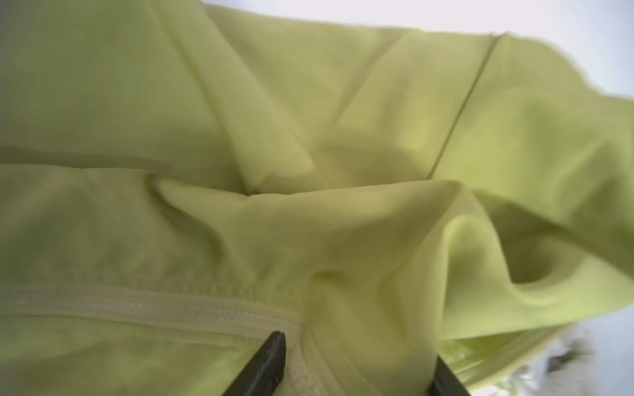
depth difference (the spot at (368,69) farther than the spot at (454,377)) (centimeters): 5.9
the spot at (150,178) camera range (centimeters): 11.2
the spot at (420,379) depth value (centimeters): 6.6
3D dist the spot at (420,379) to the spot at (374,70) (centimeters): 13.5
